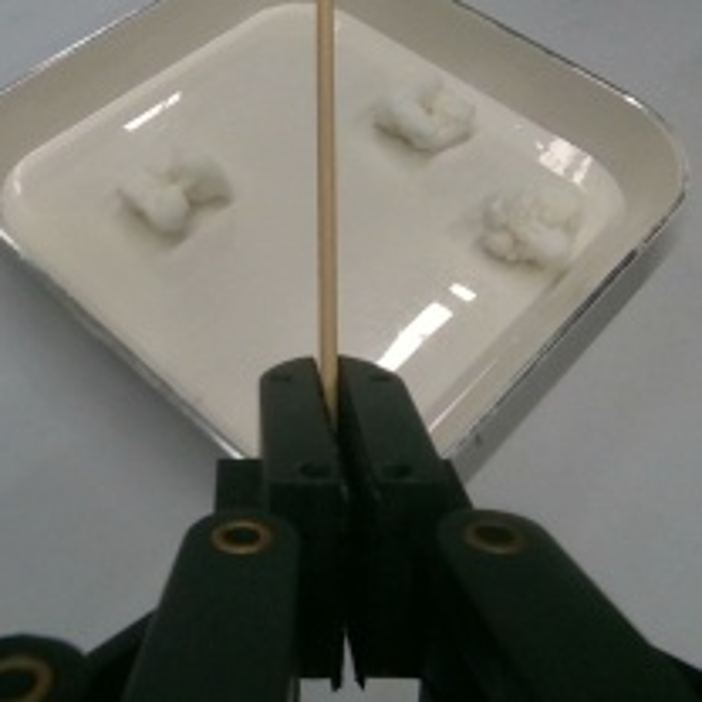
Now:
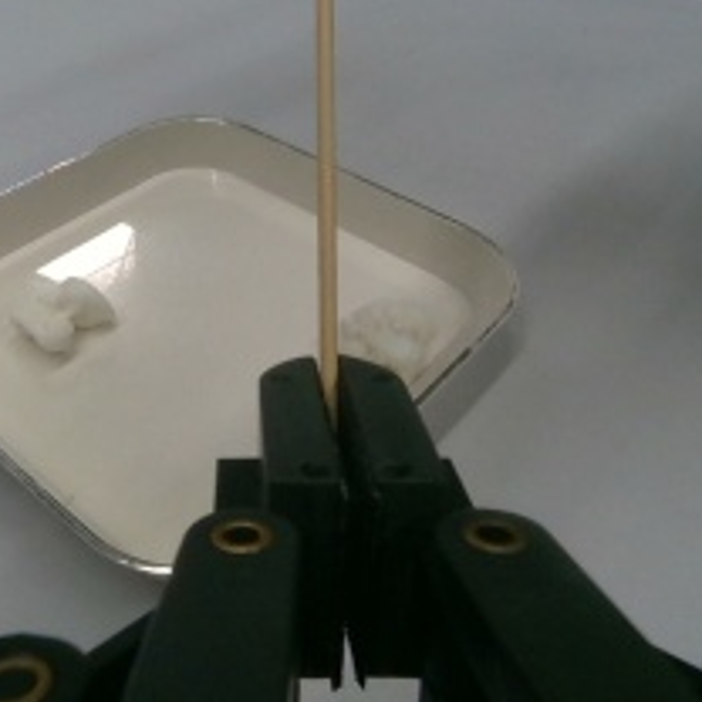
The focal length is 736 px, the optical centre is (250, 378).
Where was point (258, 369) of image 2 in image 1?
[389, 259]
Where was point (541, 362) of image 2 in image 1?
[700, 264]
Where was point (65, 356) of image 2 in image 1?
[180, 235]
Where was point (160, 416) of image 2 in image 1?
[285, 310]
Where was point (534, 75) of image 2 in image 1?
out of view
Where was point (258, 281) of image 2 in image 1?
[385, 151]
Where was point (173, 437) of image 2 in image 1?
[301, 334]
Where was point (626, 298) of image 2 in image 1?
out of view
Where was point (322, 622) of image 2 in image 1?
on the gripper
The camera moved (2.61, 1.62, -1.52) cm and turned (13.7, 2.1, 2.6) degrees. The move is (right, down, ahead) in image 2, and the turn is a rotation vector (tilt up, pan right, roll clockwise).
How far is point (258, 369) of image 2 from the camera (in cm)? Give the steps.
In image 1: (389, 259)
Lens distortion: small
With the camera's turn undone = (389, 259) rotated by (-13.7, -2.1, -2.6) degrees = (358, 431)
Parallax in x = 358 - 258 = 100 px
Pixels from centre = 358 - 250 = 108 px
Depth = (focal length * move right - pixels from centre * move ahead) / parallax = (736 * 2.61 - 108 * (-1.52)) / 100 = (1920.96 - (-164.16)) / 100 = 2085.12 / 100 = 20.9 cm
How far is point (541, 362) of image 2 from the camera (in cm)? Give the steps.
In image 1: (700, 264)
Lens distortion: small
With the camera's turn undone = (700, 264) rotated by (-13.7, -2.1, -2.6) degrees = (657, 422)
Parallax in x = 657 - 541 = 116 px
Pixels from centre = 657 - 250 = 407 px
Depth = (focal length * move right - pixels from centre * move ahead) / parallax = (736 * 2.61 - 407 * (-1.52)) / 116 = (1920.96 - (-618.64)) / 116 = 2539.6 / 116 = 21.9 cm
